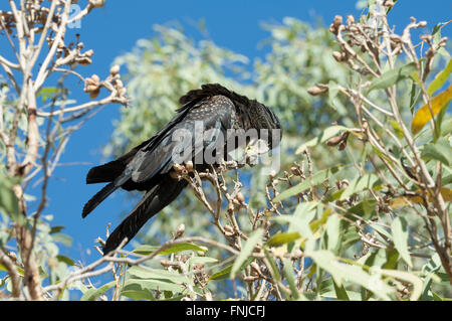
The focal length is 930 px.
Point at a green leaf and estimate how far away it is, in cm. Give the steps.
Pixel: (350, 274)
Endpoints: (307, 253), (390, 293)
Size in pixels = √((390 − 307)² + (293 − 253)²) = 92 px
True size ≈ 17.0 cm
Distance from the camera = focal length × true size / size in pixels = 930 × 17.0 / 92 = 171.8 cm
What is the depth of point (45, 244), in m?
1.733
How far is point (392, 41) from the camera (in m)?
1.904
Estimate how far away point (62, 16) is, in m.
1.831
